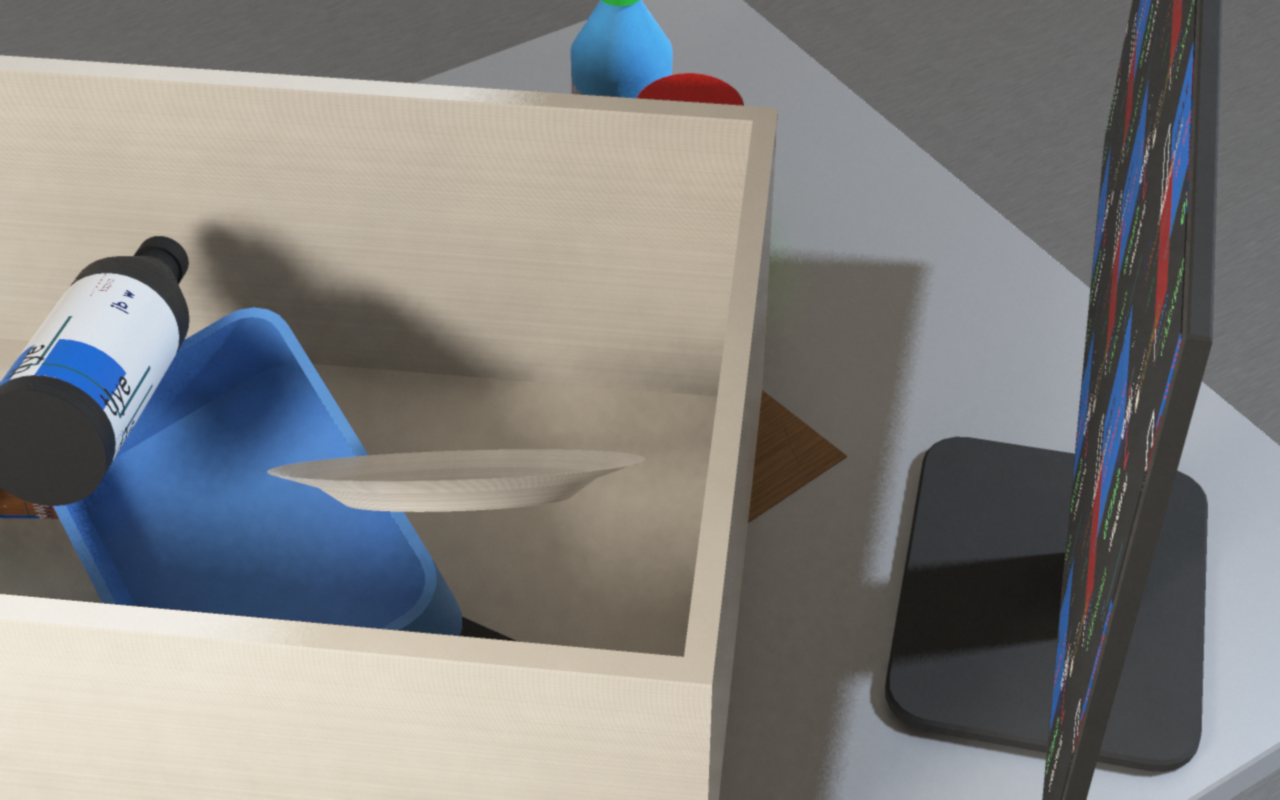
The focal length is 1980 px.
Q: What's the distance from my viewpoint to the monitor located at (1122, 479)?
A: 74.7 centimetres
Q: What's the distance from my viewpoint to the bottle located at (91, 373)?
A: 98.3 centimetres
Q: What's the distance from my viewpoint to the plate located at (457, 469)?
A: 105.3 centimetres
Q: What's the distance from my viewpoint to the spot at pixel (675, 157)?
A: 112.2 centimetres
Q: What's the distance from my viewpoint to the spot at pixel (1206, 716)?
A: 108.0 centimetres
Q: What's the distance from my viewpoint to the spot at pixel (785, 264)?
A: 134.5 centimetres
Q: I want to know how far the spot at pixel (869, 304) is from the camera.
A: 131.7 centimetres
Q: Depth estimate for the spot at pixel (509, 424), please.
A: 123.5 centimetres
